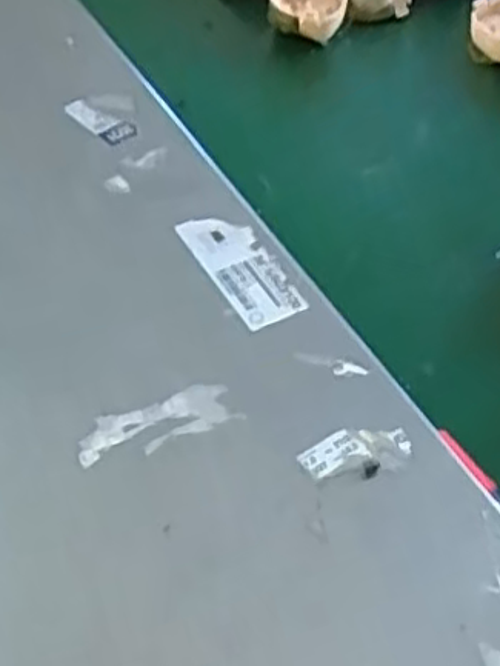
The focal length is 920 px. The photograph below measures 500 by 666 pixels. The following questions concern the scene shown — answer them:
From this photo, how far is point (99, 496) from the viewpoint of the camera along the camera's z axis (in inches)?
14.77

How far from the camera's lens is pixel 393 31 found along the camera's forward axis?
636 millimetres

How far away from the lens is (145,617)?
33.5 centimetres

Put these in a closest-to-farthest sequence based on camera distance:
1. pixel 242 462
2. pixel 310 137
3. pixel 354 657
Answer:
pixel 354 657 < pixel 242 462 < pixel 310 137

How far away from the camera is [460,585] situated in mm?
338

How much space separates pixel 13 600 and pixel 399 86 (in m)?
0.395

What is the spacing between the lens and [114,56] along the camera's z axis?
56.1cm

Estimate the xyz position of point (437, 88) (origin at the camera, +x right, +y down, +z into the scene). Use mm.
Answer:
(115, -146, 595)

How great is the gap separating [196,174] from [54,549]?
0.225 meters

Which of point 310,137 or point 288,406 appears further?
point 310,137

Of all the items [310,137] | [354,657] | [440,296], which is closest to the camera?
[354,657]

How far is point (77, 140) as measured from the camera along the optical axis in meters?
0.532

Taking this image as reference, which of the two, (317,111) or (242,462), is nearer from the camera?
(242,462)

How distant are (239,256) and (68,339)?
0.093m

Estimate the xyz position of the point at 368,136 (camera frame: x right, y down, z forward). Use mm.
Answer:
(68, -110, 552)

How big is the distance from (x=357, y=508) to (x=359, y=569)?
0.098 ft

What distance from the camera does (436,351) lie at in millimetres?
464

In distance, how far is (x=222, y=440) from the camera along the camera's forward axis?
0.391 m

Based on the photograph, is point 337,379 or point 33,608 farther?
point 337,379

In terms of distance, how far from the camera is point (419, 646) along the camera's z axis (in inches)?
12.79

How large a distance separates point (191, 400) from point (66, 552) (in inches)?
3.43

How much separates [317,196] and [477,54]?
16.1cm

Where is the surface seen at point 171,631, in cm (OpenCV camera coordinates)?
(-2.9, 11.0, 33.1)
